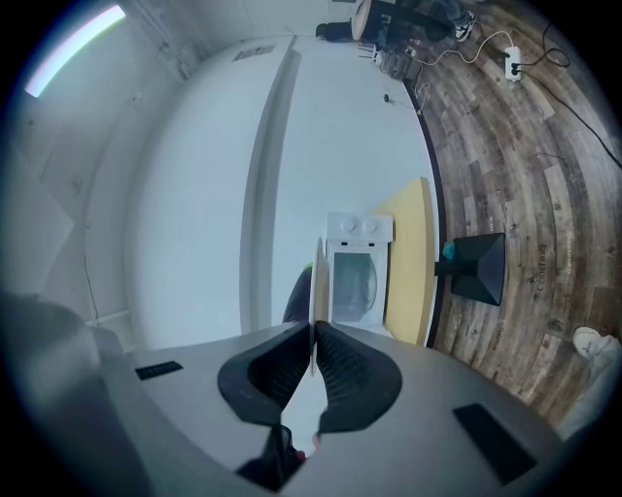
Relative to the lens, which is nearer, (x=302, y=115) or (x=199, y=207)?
(x=199, y=207)

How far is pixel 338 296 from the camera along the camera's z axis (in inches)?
29.90

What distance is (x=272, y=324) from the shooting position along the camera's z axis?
94.6 cm

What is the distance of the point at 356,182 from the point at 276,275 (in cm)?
84.2

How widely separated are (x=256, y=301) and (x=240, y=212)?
609 mm

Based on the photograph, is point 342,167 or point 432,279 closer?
point 432,279

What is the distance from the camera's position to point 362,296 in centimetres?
70.8

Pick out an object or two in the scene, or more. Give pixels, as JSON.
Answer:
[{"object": "plate", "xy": [314, 291]}]

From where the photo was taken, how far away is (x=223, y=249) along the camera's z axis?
825mm

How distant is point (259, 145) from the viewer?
915 millimetres

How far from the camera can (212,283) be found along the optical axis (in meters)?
0.82

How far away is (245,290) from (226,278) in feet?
0.49

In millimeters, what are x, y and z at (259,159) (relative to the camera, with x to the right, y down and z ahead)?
(-398, -648, 957)

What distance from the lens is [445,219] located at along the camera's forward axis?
935 mm

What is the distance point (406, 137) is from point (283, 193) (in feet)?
3.84

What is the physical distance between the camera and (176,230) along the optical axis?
0.86m

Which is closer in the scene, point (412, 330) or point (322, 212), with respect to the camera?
point (412, 330)

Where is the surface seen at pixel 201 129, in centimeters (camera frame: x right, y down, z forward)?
(-97.7, -103.6, 89.4)
